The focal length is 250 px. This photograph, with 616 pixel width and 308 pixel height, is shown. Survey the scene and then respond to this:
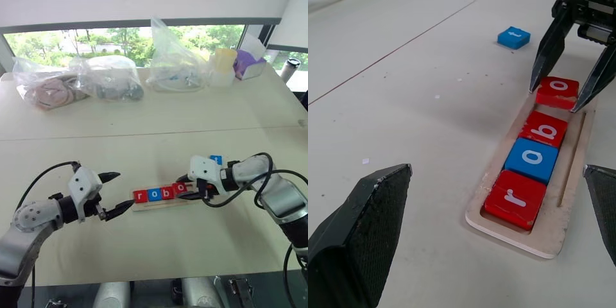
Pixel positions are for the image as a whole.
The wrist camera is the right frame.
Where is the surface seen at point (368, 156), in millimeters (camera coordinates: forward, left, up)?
(197, 71, -2)

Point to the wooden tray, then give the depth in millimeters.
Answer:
(552, 241), 142 millimeters

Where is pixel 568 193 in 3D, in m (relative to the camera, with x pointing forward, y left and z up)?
(0.163, -0.070, -0.026)

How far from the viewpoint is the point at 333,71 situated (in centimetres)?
28.2

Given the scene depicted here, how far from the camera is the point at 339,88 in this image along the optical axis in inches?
10.26

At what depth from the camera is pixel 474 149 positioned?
0.201 metres

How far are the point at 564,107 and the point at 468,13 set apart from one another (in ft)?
0.912

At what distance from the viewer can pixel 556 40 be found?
20.8 cm

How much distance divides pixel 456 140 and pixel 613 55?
0.133 m

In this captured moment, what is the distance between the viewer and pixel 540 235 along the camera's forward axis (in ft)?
0.475

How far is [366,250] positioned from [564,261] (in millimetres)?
114

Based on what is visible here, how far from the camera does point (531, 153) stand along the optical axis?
18.0 cm

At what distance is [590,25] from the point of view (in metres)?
0.199

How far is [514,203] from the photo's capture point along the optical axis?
154 mm

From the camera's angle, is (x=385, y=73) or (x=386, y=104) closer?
(x=386, y=104)

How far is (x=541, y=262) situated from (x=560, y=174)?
6.4 centimetres

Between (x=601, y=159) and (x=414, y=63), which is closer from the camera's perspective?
(x=601, y=159)

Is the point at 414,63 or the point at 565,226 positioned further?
the point at 414,63
